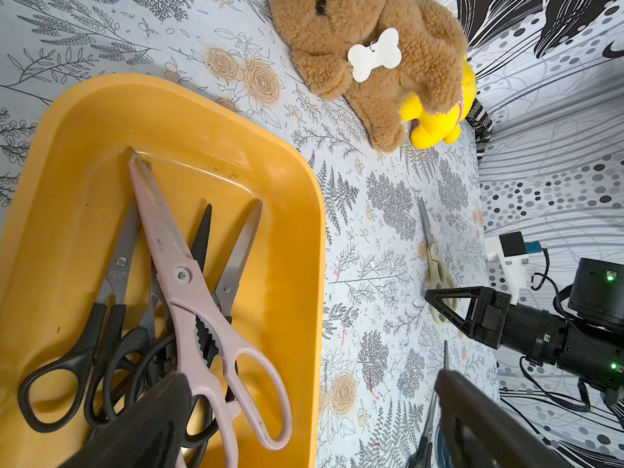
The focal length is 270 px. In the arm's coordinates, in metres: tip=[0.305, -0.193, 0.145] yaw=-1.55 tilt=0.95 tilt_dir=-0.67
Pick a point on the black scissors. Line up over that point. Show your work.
Black scissors: pixel (77, 361)
Spot straight below the gripper: (201, 343)
Offset right in the image ~ -0.059 m
Offset up in the image ~ -0.005 m
Image right, in the arm's axes = (cos(yaw), sin(yaw)) = (cos(-1.55), sin(-1.55)) = (0.021, -1.000)
Image up, in the arm's axes = (-sin(yaw), cos(yaw)) = (1.000, 0.021)
Move = offset right * image right + offset up * image up = -0.059 * (0.021, -1.000) + (-0.005) * (1.000, 0.021) = (-0.006, 0.059) m
New position = tip + move = (0.305, -0.193) + (-0.006, 0.059) = (0.299, -0.134) m
Length of the move = sqrt((-0.006)**2 + 0.059**2) = 0.059 m
Lined up to begin with (within 0.02 m)? 0.059 >= 0.02, so no
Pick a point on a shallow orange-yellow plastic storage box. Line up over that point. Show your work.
Shallow orange-yellow plastic storage box: pixel (220, 161)
Spot straight below the gripper: (201, 343)
Offset right in the image ~ 0.011 m
Offset up in the image ~ 0.124 m
Image right, in the arm's axes = (cos(yaw), sin(yaw)) = (cos(-1.55), sin(-1.55)) = (0.021, -1.000)
Image up, in the arm's axes = (-sin(yaw), cos(yaw)) = (1.000, 0.021)
Move = offset right * image right + offset up * image up = 0.011 * (0.021, -1.000) + 0.124 * (1.000, 0.021) = (0.124, -0.008) m
New position = tip + move = (0.305, -0.193) + (0.124, -0.008) = (0.429, -0.201) m
Length of the move = sqrt(0.124**2 + (-0.008)**2) = 0.124 m
Lined up to begin with (within 0.02 m)? 0.124 >= 0.02, so no
